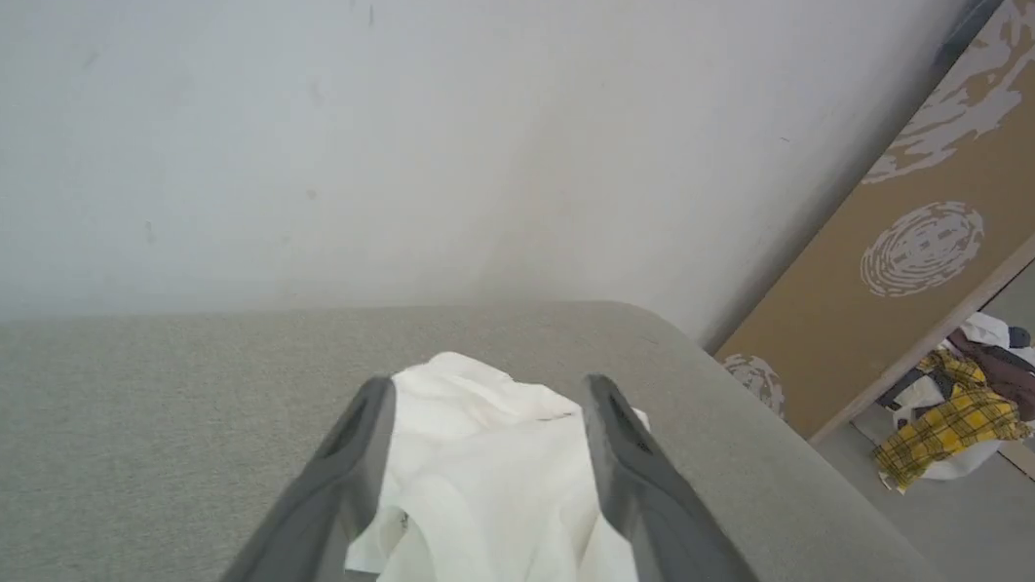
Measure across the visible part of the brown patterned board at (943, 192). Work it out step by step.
Actual size ~ 26.0 cm
Endpoints: (889, 147), (1027, 261)
Size in the image = sqrt((1027 - 889)**2 + (261 - 147)**2) = 179 px
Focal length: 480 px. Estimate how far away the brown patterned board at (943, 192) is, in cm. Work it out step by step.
Distance = focal length * actual size / size in the image = 480 * 26.0 / 179 = 69.7 cm
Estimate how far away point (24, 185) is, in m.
0.33
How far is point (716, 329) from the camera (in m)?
1.07
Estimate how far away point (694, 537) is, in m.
0.07
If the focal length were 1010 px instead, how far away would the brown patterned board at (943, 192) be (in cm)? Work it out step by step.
Distance = focal length * actual size / size in the image = 1010 * 26.0 / 179 = 146.7 cm
